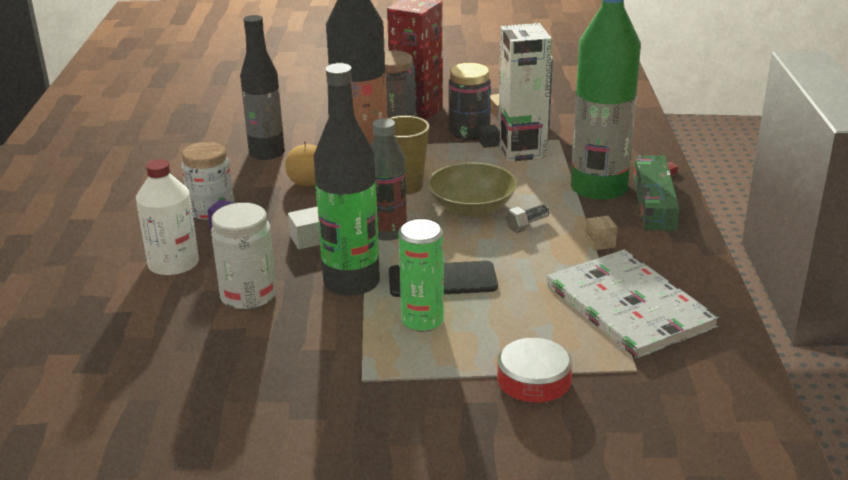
In this image, the depth of the box at (655, 193) is roughly 1.53 metres.
The photo places the spot at (307, 471) at a depth of 1.10 metres.
The depth of the cube at (601, 232) is 1.46 metres.
From the lens, the book at (632, 303) is about 1.33 metres away.
From the book at (632, 303) to the cube at (601, 232) it is 0.16 metres.
